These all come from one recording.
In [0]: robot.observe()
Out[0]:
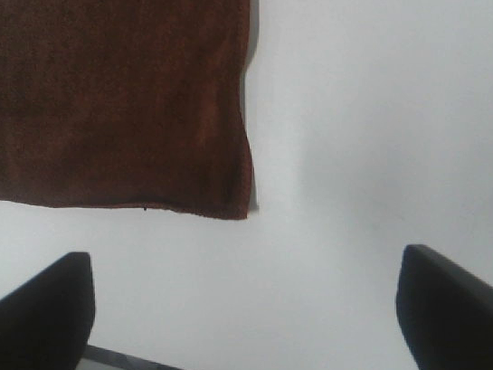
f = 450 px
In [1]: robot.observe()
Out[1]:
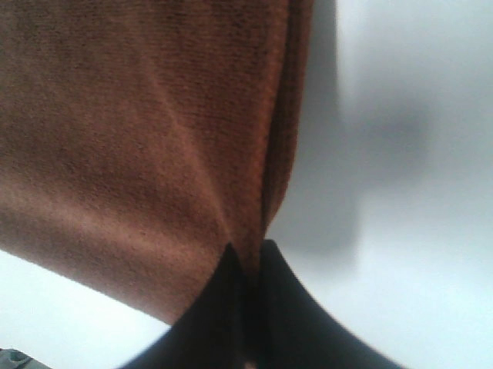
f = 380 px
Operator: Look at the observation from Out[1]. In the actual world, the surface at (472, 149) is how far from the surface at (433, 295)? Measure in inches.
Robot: 2.4
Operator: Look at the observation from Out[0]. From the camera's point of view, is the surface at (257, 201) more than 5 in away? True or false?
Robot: True
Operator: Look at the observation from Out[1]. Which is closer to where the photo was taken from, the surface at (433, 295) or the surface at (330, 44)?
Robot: surface at (330, 44)
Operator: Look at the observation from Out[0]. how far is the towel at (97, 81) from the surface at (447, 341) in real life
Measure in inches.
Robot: 8.1
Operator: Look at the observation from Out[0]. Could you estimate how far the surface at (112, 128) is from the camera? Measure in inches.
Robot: 9.5
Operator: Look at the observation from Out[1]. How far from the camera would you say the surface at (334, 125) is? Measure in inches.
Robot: 5.0
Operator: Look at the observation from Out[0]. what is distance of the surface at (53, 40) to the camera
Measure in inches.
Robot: 9.6
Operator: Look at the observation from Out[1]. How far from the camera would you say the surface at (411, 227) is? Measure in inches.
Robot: 5.1
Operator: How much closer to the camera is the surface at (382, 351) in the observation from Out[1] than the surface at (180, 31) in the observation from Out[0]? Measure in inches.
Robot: 1.9
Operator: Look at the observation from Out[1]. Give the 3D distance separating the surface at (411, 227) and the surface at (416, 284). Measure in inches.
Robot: 1.0
